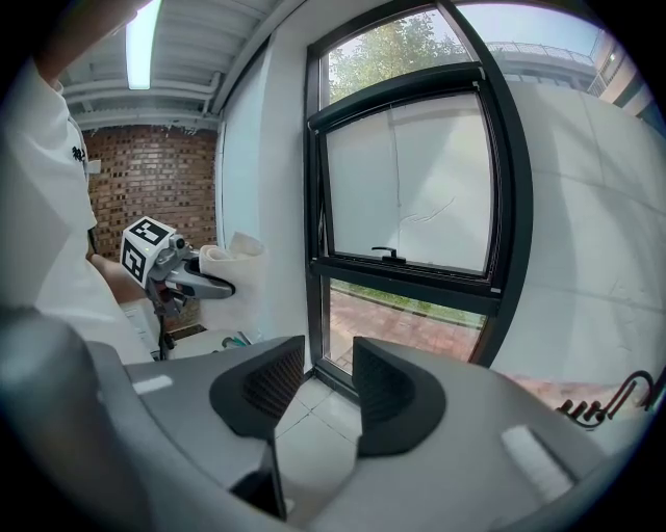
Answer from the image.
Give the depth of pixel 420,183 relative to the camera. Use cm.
53.6

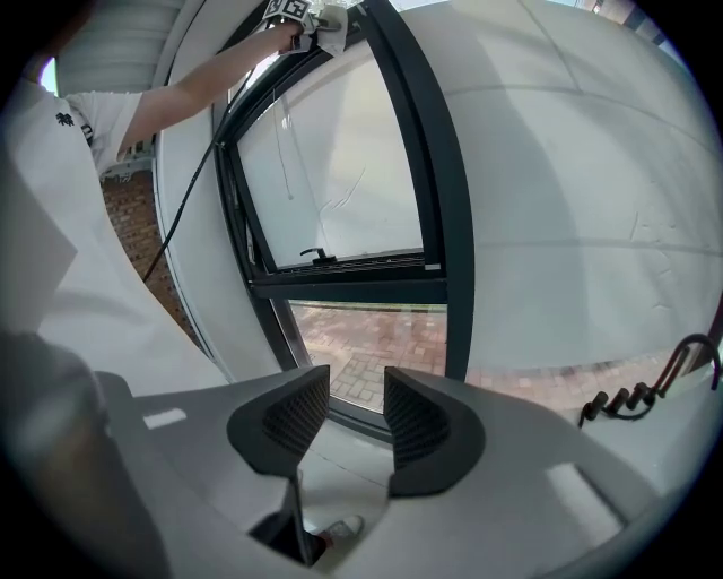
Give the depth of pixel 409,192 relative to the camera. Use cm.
41.8

